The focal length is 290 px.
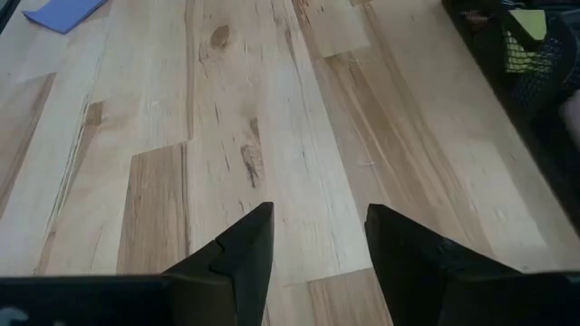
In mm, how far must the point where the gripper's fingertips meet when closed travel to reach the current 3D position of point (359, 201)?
48

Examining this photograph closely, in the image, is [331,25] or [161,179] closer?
[161,179]

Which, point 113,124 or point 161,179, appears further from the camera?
point 113,124

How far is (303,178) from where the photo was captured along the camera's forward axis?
164 mm

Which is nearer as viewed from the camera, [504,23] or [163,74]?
[504,23]

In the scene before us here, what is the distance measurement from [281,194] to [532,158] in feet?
0.420

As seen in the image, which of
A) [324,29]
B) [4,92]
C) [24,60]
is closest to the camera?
[324,29]

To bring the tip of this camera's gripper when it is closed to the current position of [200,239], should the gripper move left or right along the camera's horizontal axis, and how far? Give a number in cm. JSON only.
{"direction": "left", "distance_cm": 6.0}

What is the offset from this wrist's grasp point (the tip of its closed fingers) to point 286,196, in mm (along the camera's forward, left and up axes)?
(51, 15, 1)

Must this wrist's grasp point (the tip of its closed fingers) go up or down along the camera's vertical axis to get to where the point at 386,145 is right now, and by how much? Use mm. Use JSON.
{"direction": "up", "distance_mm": 29}

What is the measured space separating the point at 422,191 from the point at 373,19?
14.3 centimetres

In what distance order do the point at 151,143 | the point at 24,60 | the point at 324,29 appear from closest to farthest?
the point at 151,143 → the point at 324,29 → the point at 24,60

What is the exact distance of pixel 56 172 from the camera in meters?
0.203

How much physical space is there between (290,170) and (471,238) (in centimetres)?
9.4

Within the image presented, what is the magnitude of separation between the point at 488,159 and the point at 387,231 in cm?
10.0

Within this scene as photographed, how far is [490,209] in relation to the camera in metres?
0.138

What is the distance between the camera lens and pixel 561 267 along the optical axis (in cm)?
12.2

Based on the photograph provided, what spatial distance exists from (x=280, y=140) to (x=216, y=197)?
0.165 ft

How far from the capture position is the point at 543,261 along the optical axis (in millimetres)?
124

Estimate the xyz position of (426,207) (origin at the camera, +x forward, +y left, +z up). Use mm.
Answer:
(144, -64, -21)

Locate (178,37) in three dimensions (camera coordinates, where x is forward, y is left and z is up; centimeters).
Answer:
(25.7, 10.1, 11.0)

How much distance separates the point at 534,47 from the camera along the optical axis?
173 mm

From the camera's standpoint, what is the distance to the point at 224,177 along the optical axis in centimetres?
17.4

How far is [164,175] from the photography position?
183 millimetres

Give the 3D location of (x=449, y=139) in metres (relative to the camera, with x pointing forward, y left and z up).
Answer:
(0.160, -0.084, 0.014)

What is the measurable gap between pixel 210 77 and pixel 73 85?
0.422 ft

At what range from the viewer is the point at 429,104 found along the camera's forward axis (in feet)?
0.571
